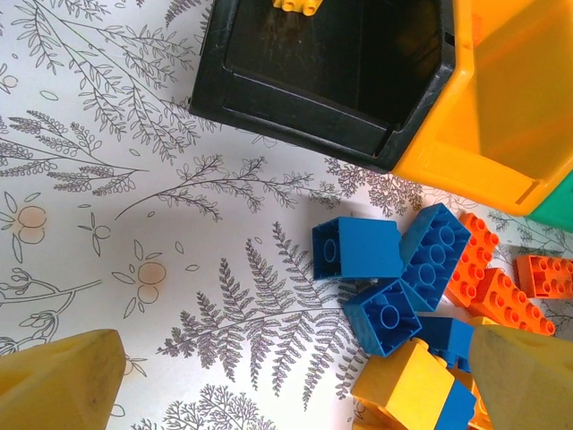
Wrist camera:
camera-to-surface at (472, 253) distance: 246 millimetres
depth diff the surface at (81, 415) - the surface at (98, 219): -90 millimetres
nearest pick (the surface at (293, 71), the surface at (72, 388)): The surface at (72, 388)
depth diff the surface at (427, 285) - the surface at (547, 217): -42 millimetres
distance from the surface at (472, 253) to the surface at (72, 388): 247 millimetres
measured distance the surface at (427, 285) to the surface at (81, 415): 184 millimetres
